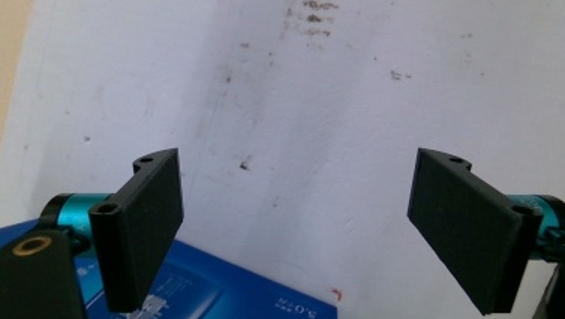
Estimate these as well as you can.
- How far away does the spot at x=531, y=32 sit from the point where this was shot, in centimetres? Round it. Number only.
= 25
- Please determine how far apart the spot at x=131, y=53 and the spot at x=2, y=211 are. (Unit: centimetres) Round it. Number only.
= 22
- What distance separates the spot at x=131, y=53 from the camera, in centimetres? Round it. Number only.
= 29
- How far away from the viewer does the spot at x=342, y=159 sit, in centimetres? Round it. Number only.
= 27
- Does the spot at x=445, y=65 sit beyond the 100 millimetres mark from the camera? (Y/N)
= Y
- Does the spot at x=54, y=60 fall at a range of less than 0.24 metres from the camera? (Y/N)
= N
